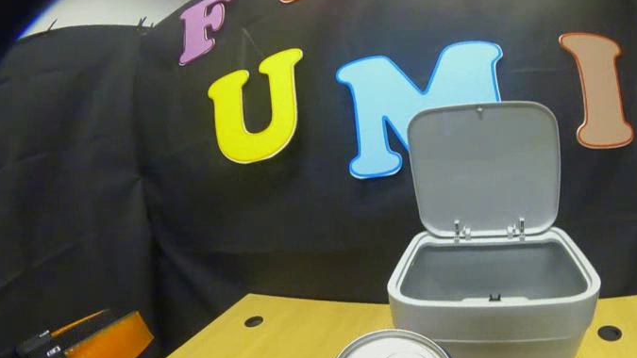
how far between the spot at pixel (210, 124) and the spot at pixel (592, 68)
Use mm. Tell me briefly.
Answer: Best guess: 930 mm.
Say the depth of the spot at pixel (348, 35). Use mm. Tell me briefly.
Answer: It's 618 mm away.
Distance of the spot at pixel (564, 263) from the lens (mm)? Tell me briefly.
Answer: Depth: 241 mm.
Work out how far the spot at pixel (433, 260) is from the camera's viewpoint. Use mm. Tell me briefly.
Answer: Roughly 379 mm.
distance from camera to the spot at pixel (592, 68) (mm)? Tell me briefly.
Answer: I'd say 375 mm.
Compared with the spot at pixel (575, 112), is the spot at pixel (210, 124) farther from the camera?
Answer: Yes.
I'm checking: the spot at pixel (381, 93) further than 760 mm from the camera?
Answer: No.
